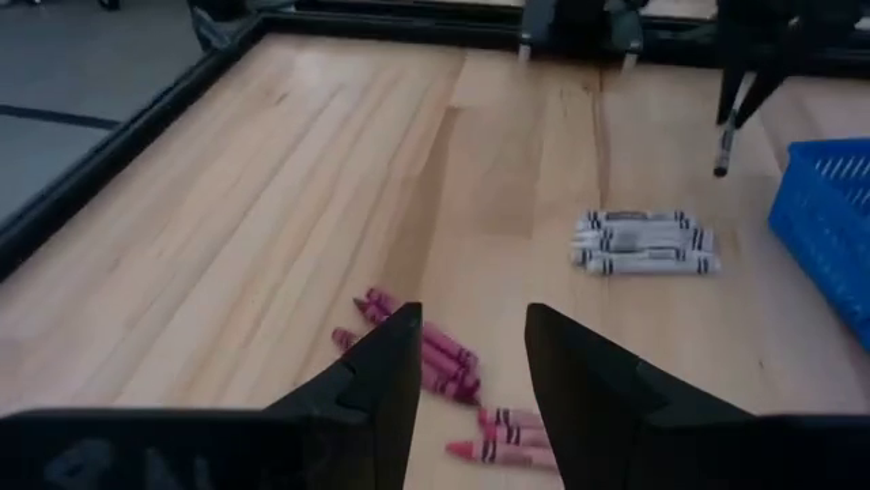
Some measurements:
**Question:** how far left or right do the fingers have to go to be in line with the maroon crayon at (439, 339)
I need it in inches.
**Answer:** 0.4 to the left

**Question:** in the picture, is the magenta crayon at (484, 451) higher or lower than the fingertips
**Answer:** lower

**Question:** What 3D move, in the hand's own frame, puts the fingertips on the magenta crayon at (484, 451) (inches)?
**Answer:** 0.5 to the right, 4.3 down, 2.8 forward

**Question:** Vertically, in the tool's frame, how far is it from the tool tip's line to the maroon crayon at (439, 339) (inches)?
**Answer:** 3.1 down

